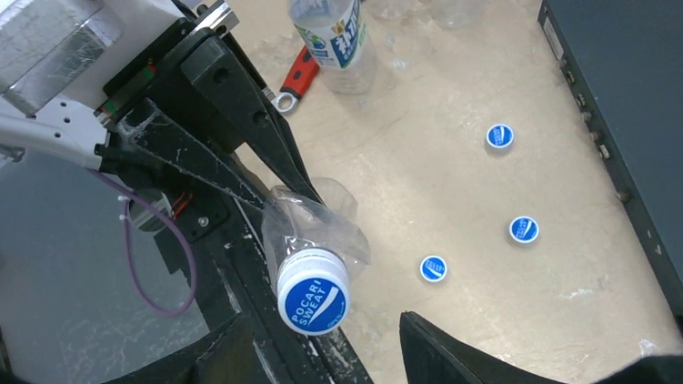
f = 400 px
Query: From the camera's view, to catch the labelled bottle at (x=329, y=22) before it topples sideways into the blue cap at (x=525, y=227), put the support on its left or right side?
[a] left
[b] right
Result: b
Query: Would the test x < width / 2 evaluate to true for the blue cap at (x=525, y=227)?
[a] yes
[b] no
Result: b
